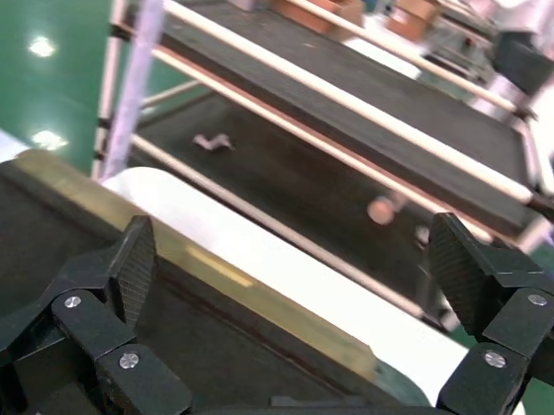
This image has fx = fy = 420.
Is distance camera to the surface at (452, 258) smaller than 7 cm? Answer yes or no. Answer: no
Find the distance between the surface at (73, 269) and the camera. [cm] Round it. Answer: Estimated at 12 cm.
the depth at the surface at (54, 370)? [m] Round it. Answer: Around 0.10 m.
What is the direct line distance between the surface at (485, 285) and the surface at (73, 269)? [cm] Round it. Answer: ~12 cm
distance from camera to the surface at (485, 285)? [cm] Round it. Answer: Somewhere near 12 cm.
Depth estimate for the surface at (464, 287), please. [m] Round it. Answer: I'd estimate 0.14 m.
